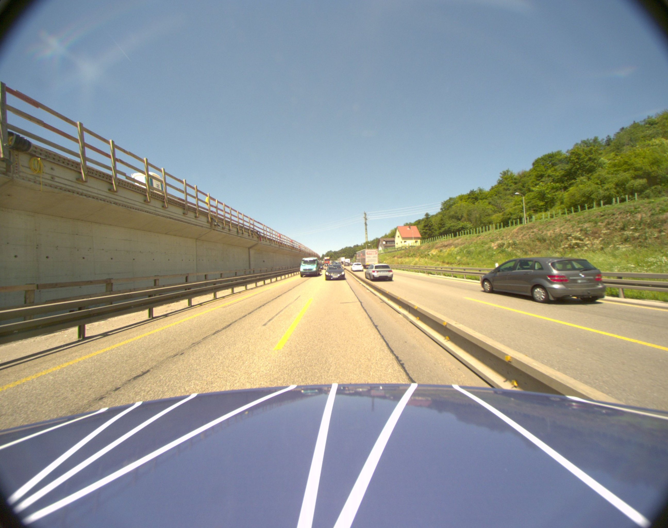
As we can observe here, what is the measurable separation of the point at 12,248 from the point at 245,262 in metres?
18.0

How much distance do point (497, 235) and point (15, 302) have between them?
144 feet

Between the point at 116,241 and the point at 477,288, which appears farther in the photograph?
the point at 477,288

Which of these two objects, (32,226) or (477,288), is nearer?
(32,226)

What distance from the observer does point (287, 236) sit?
4062 centimetres

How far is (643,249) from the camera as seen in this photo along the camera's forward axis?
1680cm

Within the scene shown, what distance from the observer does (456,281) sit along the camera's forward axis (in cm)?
1773

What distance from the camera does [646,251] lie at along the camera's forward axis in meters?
16.0

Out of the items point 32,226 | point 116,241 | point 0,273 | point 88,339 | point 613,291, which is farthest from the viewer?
point 116,241

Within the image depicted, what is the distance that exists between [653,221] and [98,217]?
34438 mm

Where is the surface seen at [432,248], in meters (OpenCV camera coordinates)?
(20.15, -3.80, 48.64)

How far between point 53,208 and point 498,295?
56.6 feet

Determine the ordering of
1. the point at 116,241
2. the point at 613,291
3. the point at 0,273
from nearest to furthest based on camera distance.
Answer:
the point at 613,291
the point at 0,273
the point at 116,241

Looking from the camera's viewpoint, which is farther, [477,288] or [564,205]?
[564,205]

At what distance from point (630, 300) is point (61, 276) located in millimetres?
17542

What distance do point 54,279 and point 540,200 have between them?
204 ft

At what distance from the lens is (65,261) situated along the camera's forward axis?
27.5 feet

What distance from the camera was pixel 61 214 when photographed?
802 centimetres

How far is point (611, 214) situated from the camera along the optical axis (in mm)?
21764

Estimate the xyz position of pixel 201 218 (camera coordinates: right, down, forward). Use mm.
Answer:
(-8632, -3131, 15186)

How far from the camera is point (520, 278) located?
28.9 feet

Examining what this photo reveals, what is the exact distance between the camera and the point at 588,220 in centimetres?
2374

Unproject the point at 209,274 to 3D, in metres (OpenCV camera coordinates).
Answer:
(-8.00, 0.47, 14.89)
